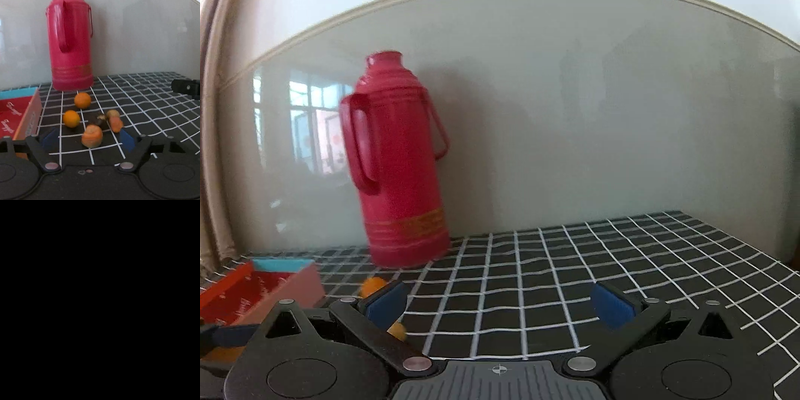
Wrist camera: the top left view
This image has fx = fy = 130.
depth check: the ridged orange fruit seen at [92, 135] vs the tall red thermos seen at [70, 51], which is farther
The tall red thermos is the farther one.
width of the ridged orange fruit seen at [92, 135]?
roughly 3.2 cm
